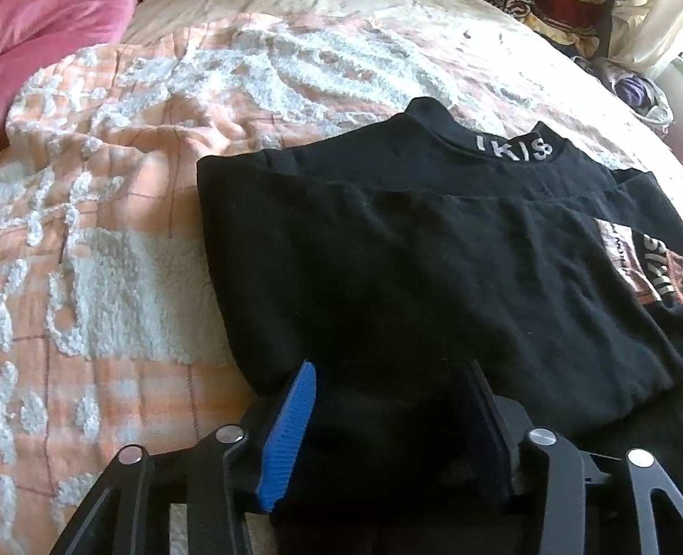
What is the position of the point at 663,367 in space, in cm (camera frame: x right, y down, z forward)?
(17.9, 5.0, 12.8)

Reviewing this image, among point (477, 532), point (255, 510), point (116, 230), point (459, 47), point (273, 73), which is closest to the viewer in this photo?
point (255, 510)

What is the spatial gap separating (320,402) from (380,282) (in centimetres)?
5.2

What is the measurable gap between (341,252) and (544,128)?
248 millimetres

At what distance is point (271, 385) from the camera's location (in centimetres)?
11.7

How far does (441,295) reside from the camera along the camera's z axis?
0.135 metres

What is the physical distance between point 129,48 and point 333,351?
0.419m

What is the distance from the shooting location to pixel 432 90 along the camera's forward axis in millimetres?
294

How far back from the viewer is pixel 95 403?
11.4cm

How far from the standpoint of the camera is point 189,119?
21.3 centimetres

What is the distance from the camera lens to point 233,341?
0.126 meters

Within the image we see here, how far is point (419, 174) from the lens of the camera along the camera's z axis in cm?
19.0

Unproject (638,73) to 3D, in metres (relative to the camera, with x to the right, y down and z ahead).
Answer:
(1.335, -0.986, 0.959)

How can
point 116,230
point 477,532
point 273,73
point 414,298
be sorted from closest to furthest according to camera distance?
point 477,532 < point 414,298 < point 116,230 < point 273,73

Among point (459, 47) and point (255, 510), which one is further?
point (459, 47)

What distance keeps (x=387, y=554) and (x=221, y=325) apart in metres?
0.110

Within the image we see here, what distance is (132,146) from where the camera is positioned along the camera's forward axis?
191 mm

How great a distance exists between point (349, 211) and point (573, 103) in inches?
17.61

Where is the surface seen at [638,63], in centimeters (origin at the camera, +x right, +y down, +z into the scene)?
(131.5, -102.3, 92.3)

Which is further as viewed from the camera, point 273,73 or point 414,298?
point 273,73

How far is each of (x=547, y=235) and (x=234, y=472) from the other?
0.617ft

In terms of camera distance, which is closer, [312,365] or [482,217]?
[312,365]

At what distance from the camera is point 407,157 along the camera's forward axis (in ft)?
0.644
